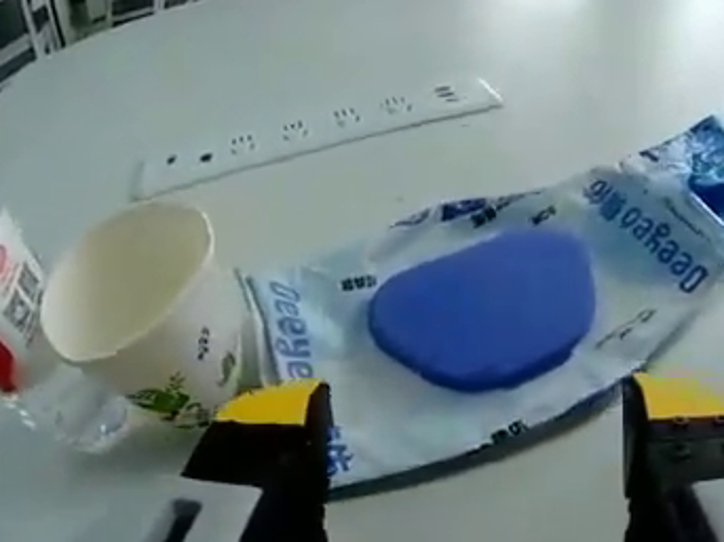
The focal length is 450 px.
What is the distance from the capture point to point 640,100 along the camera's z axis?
304 millimetres

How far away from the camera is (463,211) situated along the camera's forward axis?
0.24m

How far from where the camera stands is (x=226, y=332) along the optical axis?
0.16 meters

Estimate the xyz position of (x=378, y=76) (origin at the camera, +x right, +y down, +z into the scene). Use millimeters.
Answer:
(10, -172, 372)

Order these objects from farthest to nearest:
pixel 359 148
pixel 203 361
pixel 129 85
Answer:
pixel 129 85
pixel 359 148
pixel 203 361

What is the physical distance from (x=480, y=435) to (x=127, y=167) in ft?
1.08

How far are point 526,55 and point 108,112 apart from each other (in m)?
0.45

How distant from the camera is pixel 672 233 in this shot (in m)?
0.18

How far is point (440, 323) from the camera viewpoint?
0.624 feet

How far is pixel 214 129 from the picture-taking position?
0.35 m

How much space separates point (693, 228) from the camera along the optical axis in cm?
17.7

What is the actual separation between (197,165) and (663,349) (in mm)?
323

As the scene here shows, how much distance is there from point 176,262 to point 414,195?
156 millimetres

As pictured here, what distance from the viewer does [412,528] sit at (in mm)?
148

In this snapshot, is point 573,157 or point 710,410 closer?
point 710,410

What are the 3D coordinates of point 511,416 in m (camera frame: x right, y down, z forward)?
(0.054, 0.058, 0.161)

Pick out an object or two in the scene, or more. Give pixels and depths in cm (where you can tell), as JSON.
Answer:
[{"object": "white power strip", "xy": [315, 125], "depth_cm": 33.0}, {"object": "paper cup", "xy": [136, 319]}, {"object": "clear pouch", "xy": [494, 319]}]

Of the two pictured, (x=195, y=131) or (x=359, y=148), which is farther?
(x=195, y=131)
